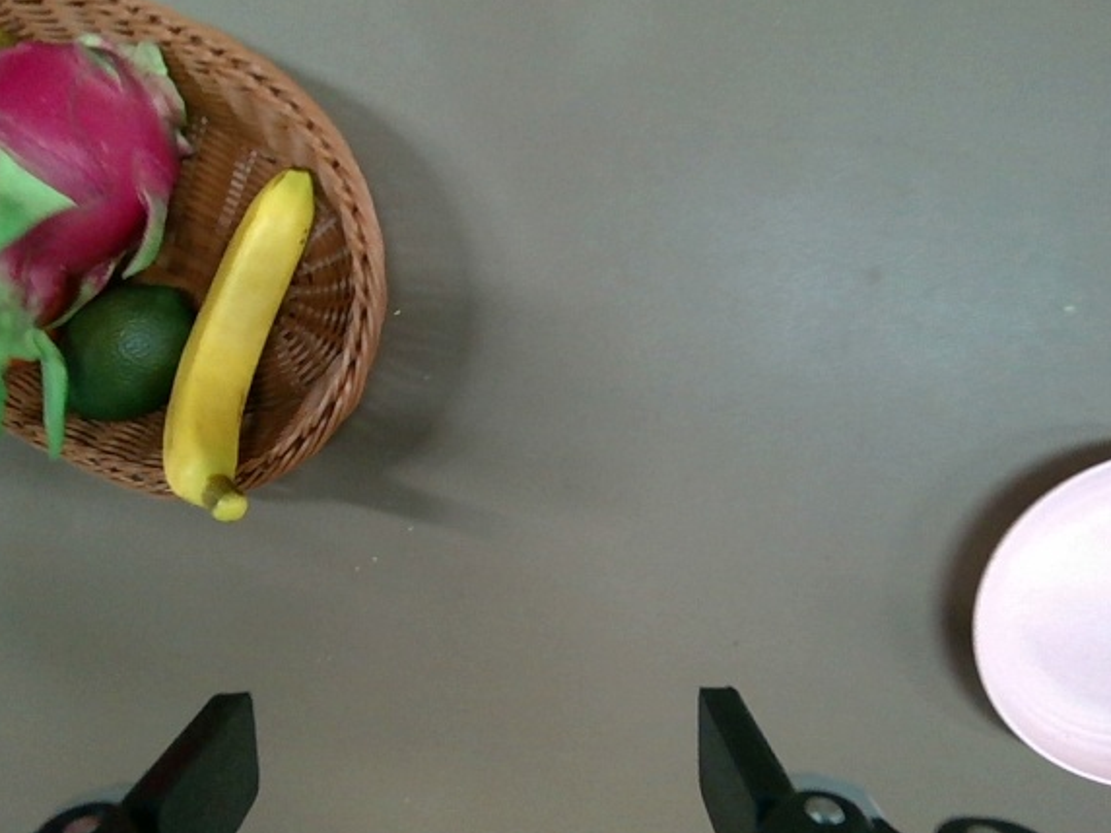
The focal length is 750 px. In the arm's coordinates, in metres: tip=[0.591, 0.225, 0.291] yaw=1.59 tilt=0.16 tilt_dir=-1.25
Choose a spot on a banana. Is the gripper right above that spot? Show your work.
Banana: at (257, 266)
Going straight down, the gripper lands at: (580, 448)
Gap right in the image ≈ -0.170 m
Gap up in the image ≈ 0.108 m
Image right, in the arm's axes = (cos(yaw), sin(yaw)) = (cos(1.59), sin(1.59)) = (-0.019, 1.000)
Image up, in the arm's axes = (-sin(yaw), cos(yaw)) = (-1.000, -0.019)
Move = gap right × image right + gap up × image up = -0.170 × (-0.019, 1.000) + 0.108 × (-1.000, -0.019) = (-0.105, -0.172) m
Target = tip + move = (0.591, 0.225) + (-0.105, -0.172) = (0.486, 0.053) m
Length of the move = √((-0.105)² + (-0.172)²) = 0.202 m
Lined up (within 0.02 m)? 0.202 ≥ 0.02, so no
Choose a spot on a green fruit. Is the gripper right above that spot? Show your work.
Green fruit: at (123, 344)
Going straight down, the gripper lands at: (580, 448)
Gap right in the image ≈ -0.238 m
Gap up in the image ≈ 0.069 m
Image right, in the arm's axes = (cos(yaw), sin(yaw)) = (cos(1.59), sin(1.59)) = (-0.019, 1.000)
Image up, in the arm's axes = (-sin(yaw), cos(yaw)) = (-1.000, -0.019)
Move = gap right × image right + gap up × image up = -0.238 × (-0.019, 1.000) + 0.069 × (-1.000, -0.019) = (-0.064, -0.239) m
Target = tip + move = (0.591, 0.225) + (-0.064, -0.239) = (0.527, -0.014) m
Length of the move = √((-0.064)² + (-0.239)²) = 0.247 m
Lined up (within 0.02 m)? 0.247 ≥ 0.02, so no
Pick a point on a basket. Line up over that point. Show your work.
Basket: at (253, 127)
Going straight down, the gripper lands at: (580, 448)
Gap right in the image ≈ -0.177 m
Gap up in the image ≈ 0.185 m
Image right, in the arm's axes = (cos(yaw), sin(yaw)) = (cos(1.59), sin(1.59)) = (-0.019, 1.000)
Image up, in the arm's axes = (-sin(yaw), cos(yaw)) = (-1.000, -0.019)
Move = gap right × image right + gap up × image up = -0.177 × (-0.019, 1.000) + 0.185 × (-1.000, -0.019) = (-0.182, -0.181) m
Target = tip + move = (0.591, 0.225) + (-0.182, -0.181) = (0.409, 0.044) m
Length of the move = √((-0.182)² + (-0.181)²) = 0.257 m
Lined up before the move (within 0.02 m)? 0.257 ≥ 0.02, so no
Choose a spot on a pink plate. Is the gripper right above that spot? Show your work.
Pink plate: at (1059, 602)
Going straight down, the gripper lands at: (580, 448)
Gap right in the image ≈ 0.272 m
Gap up in the image ≈ -0.084 m
Image right, in the arm's axes = (cos(yaw), sin(yaw)) = (cos(1.59), sin(1.59)) = (-0.019, 1.000)
Image up, in the arm's axes = (-sin(yaw), cos(yaw)) = (-1.000, -0.019)
Move = gap right × image right + gap up × image up = 0.272 × (-0.019, 1.000) + (-0.084) × (-1.000, -0.019) = (0.079, 0.274) m
Target = tip + move = (0.591, 0.225) + (0.079, 0.274) = (0.670, 0.499) m
Length of the move = √(0.079² + 0.274²) = 0.285 m
Lined up (within 0.02 m)? 0.285 ≥ 0.02, so no
